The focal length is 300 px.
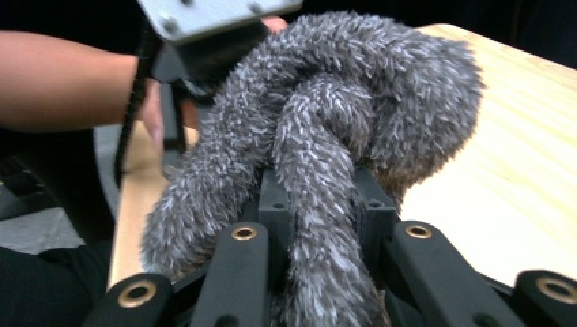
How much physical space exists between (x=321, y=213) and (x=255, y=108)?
37mm

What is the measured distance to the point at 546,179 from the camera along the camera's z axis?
26.8 cm

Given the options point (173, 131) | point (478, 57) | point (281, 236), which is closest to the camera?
point (281, 236)

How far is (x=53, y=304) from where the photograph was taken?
24.3 centimetres

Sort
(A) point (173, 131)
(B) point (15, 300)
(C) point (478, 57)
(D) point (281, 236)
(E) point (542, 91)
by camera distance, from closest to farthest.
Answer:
(D) point (281, 236), (A) point (173, 131), (B) point (15, 300), (E) point (542, 91), (C) point (478, 57)

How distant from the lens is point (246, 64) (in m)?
0.093

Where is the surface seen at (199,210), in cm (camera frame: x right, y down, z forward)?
(-2.5, 1.3, 8.4)

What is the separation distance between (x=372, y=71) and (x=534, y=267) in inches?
8.69

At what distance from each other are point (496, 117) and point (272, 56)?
0.352 metres

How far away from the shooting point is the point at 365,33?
85mm

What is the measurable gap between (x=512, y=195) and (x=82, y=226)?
1.847 ft

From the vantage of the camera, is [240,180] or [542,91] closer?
[240,180]

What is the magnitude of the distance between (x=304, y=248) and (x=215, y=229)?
0.028 meters

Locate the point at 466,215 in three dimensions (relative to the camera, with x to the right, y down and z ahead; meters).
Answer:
(0.149, 0.044, 0.246)

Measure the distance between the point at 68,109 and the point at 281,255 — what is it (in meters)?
0.299

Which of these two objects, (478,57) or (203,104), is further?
(478,57)

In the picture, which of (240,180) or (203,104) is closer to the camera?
(240,180)

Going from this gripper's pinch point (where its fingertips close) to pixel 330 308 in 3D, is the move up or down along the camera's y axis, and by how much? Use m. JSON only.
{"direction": "down", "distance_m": 0.025}

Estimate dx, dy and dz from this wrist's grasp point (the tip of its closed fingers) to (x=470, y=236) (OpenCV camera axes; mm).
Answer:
(135, 51, 119)

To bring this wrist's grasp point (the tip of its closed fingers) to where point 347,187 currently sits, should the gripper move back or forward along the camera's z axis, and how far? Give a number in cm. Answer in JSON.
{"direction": "back", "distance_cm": 3.4}

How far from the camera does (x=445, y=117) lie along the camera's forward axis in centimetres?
8.3

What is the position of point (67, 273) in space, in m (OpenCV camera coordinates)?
(-0.213, 0.106, 0.283)

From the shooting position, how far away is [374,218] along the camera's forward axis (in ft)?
0.239

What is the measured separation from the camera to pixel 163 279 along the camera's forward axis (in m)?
0.059

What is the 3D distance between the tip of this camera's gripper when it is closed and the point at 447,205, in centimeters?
19.6

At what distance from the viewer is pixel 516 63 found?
1.412ft

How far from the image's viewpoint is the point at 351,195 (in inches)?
3.10
